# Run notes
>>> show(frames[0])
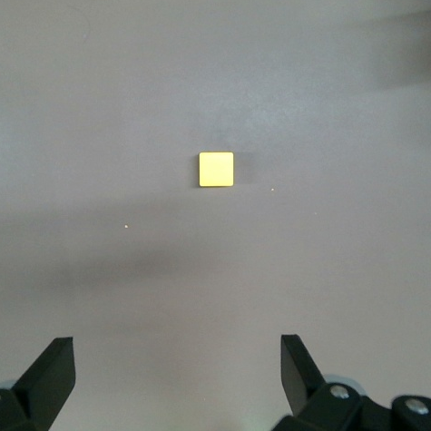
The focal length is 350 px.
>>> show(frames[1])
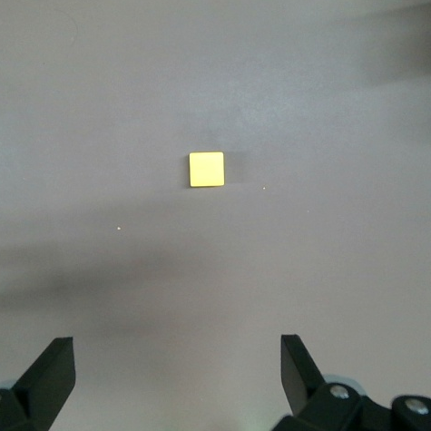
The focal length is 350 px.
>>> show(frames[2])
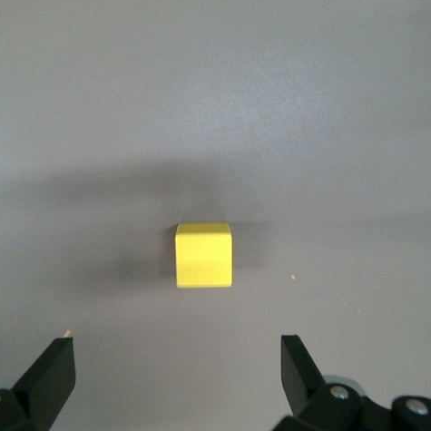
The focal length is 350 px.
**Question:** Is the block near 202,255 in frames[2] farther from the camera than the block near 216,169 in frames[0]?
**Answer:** No.

